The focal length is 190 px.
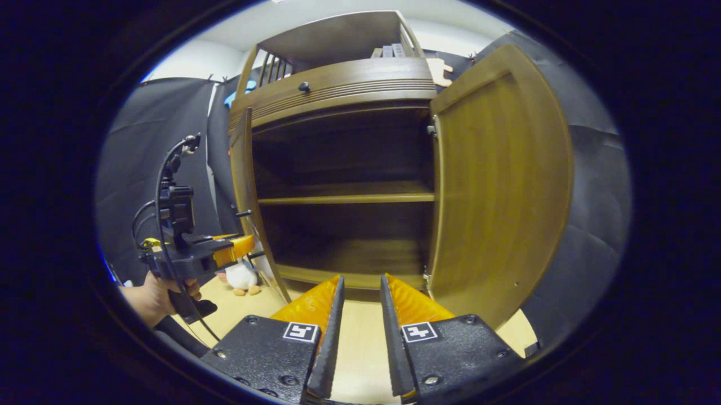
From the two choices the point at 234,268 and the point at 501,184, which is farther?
the point at 234,268

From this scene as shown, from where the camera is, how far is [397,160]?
601mm

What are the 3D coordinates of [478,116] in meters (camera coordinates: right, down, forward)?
(0.135, -0.119, 0.151)

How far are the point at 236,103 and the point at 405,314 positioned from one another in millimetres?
619

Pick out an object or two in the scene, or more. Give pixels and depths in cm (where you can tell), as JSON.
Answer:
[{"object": "wooden shoe cabinet", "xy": [338, 90], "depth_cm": 30.3}, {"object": "light wooden floor", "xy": [357, 349]}, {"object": "shelf", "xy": [343, 198], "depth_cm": 37.4}]

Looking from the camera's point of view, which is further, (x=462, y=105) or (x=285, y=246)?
(x=285, y=246)

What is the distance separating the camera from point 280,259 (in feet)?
2.019

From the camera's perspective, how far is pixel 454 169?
0.247 meters

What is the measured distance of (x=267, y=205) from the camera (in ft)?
1.370

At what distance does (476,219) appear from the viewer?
197 millimetres

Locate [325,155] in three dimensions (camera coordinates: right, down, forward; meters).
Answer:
(-0.131, -0.216, 0.635)

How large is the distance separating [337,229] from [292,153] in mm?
407

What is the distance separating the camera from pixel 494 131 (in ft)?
0.431

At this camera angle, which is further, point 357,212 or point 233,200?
point 233,200

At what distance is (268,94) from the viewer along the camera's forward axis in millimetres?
330

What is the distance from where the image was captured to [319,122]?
1.297 ft

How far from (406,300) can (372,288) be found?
424 millimetres

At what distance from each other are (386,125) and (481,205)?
470mm
